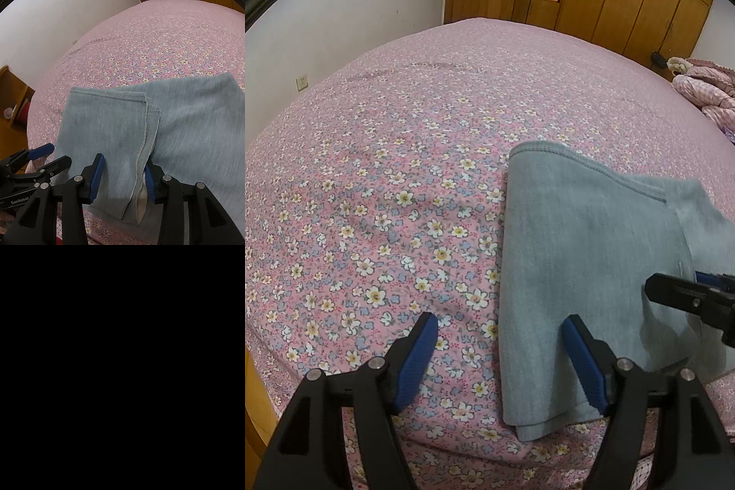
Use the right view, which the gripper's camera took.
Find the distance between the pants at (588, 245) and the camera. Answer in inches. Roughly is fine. 5 in
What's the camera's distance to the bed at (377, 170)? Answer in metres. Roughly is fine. 0.15 m
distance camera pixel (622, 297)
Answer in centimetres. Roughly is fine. 12 cm
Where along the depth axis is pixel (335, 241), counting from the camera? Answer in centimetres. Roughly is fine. 13 cm
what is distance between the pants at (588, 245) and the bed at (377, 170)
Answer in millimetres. 157 mm
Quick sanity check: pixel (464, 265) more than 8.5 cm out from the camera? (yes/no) yes
